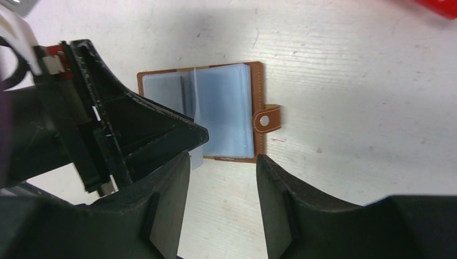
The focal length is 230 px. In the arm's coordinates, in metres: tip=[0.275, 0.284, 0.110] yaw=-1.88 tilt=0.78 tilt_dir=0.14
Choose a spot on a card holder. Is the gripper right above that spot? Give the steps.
Card holder: pixel (264, 121)
Spot straight below the gripper: (258, 133)
Error right in the picture ≈ 0.006 m
Error up in the picture ≈ 0.011 m
Picture right, in the arm's axes = (cos(yaw), sin(yaw)) = (cos(-1.88), sin(-1.88)) = (-0.304, -0.953)
Picture up, in the arm's axes = (-sin(yaw), cos(yaw)) = (0.953, -0.304)
Move = error right × picture right + error up × picture up = 0.006 × (-0.304, -0.953) + 0.011 × (0.953, -0.304) = (0.009, -0.009) m
New position = tip + move = (0.275, 0.284) + (0.009, -0.009) = (0.284, 0.275) m
Distance to move = √(0.009² + (-0.009)²) = 0.013 m
Lined up (within 0.02 m)? 0.013 < 0.02, so yes
